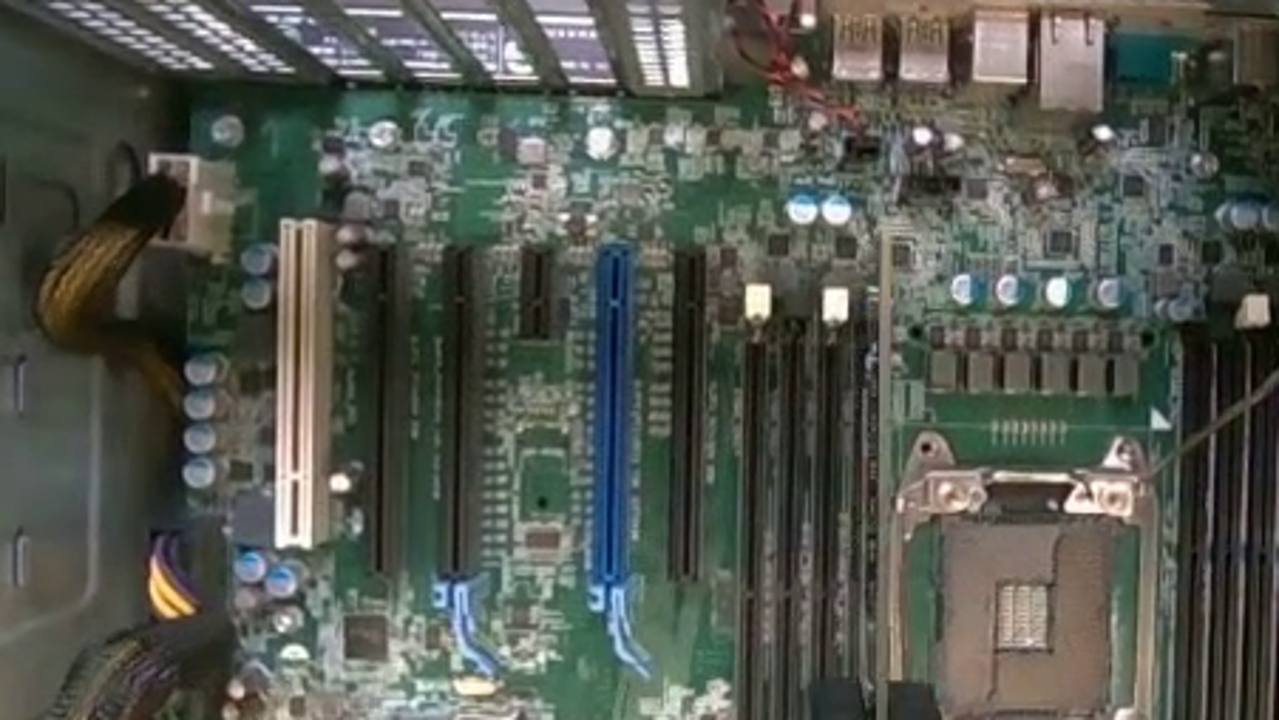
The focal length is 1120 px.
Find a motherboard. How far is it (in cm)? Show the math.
Pixel: (622, 420)
Opposite edges: (195, 518), (1185, 454)
Size in the image = sqrt((1185 - 195)^2 + (518 - 454)^2) = 992 px
Actual size: about 27.5 cm
Depth = focal length * actual size / size in the image = 1120 * 27.5 / 992 = 31.0 cm
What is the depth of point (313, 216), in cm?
30.2
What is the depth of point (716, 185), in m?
0.309
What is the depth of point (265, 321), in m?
0.299
